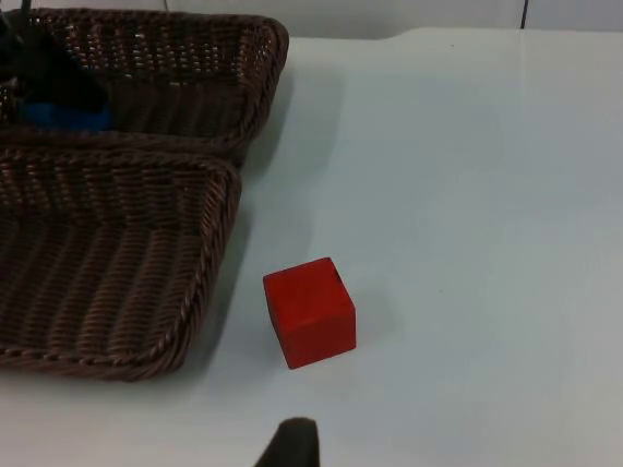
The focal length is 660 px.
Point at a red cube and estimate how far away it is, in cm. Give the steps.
Position in the image: (311, 308)
Edge pixels: (297, 266), (327, 356)
Size in pixels = sqrt((327 - 297)^2 + (356 - 266)^2) = 95 px
Real size: about 6.5 cm
Depth = focal length * real size / size in pixels = 660 * 6.5 / 95 = 45.2 cm
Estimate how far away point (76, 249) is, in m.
0.522
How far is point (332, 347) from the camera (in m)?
0.454
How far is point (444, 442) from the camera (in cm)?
41.8
